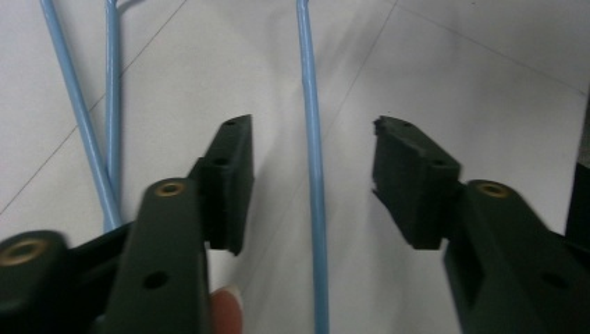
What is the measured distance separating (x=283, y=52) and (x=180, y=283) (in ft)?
0.389

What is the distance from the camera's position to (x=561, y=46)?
0.159 meters

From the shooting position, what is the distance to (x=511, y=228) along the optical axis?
2.25 inches

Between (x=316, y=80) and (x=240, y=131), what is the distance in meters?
0.063

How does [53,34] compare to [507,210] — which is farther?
[53,34]

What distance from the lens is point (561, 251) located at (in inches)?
2.09

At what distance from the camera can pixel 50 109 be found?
4.79 inches

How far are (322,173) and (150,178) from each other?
0.067 meters

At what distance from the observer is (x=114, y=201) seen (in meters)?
0.112

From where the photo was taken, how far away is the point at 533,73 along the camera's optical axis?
15.2 centimetres

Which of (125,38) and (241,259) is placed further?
(125,38)

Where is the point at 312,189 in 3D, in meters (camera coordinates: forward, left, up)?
(0.120, -0.008, -0.009)

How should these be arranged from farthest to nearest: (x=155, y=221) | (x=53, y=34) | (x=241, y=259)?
(x=53, y=34), (x=241, y=259), (x=155, y=221)

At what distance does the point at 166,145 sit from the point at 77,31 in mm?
71

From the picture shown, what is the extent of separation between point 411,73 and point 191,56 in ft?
0.339

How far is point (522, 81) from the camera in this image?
149mm

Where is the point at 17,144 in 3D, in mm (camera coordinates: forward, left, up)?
(116, 107, 9)

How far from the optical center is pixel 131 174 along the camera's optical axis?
11.6 centimetres

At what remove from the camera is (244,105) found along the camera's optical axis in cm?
13.0

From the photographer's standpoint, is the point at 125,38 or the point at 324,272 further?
the point at 125,38

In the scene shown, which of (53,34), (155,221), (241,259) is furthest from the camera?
(53,34)

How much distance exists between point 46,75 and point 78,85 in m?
0.014

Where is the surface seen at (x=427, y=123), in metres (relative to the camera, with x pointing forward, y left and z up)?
(0.136, -0.061, 0.020)
